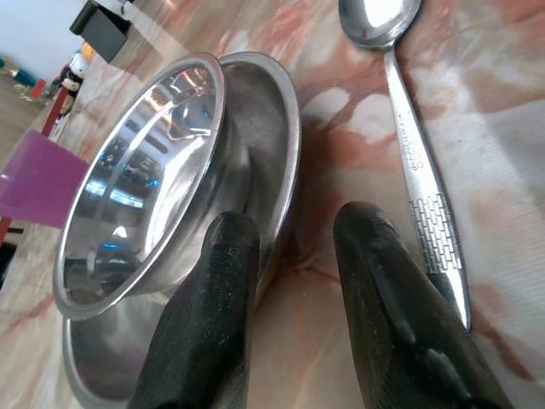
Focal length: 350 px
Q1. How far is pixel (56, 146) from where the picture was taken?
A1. 28.2 centimeters.

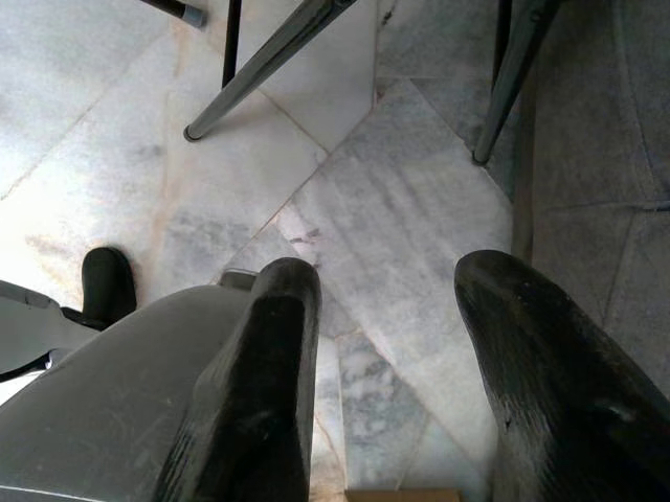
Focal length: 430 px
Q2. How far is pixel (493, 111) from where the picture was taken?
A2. 47.8 centimeters.

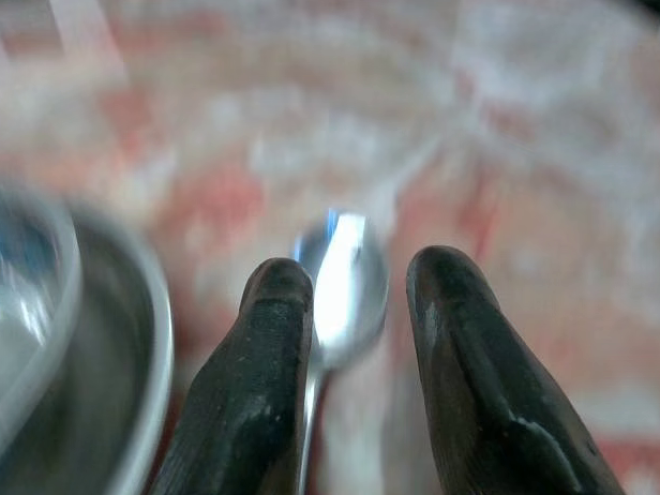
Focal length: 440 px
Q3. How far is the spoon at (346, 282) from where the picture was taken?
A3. 15.1 centimeters.

